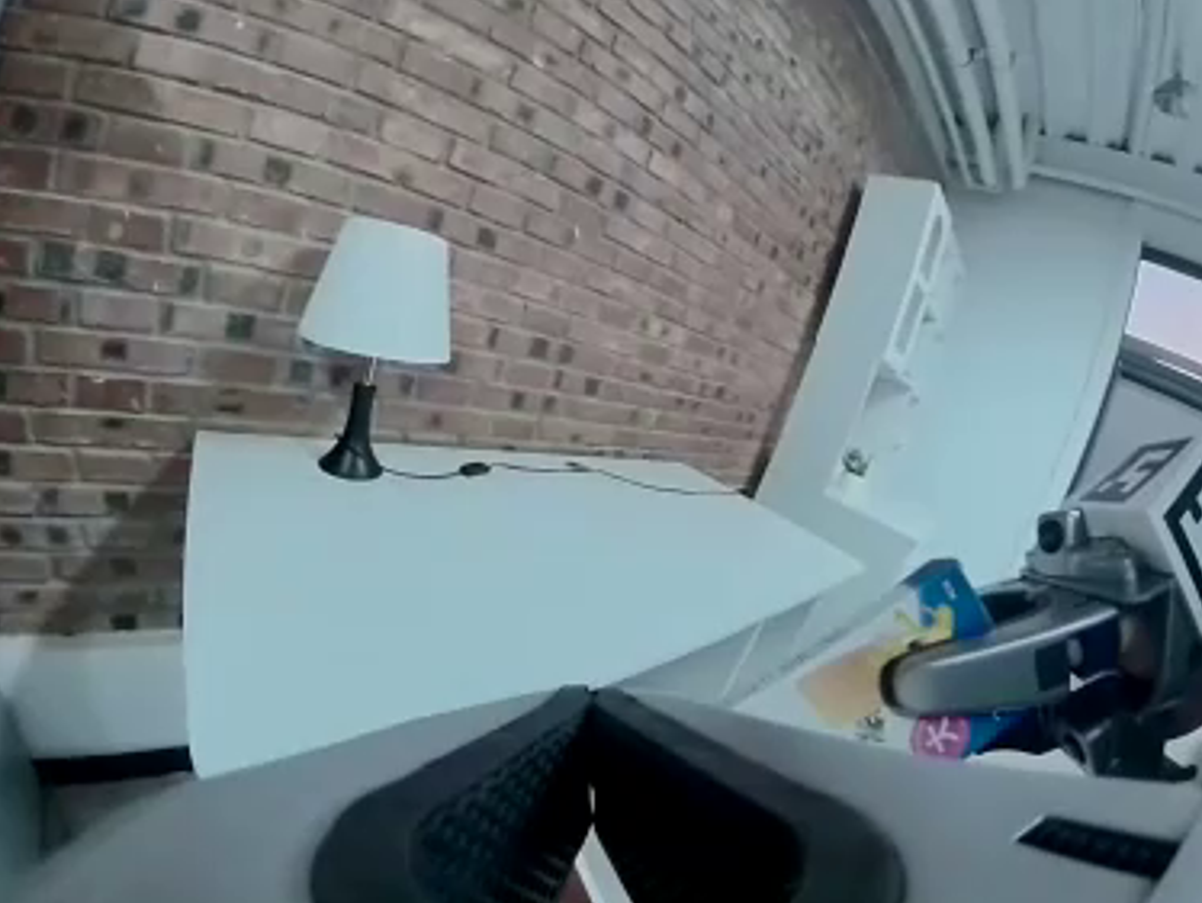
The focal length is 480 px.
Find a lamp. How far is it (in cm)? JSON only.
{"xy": [380, 297], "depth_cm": 58.1}
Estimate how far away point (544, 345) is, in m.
1.029
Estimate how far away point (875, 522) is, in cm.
150.1
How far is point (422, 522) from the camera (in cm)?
65.1
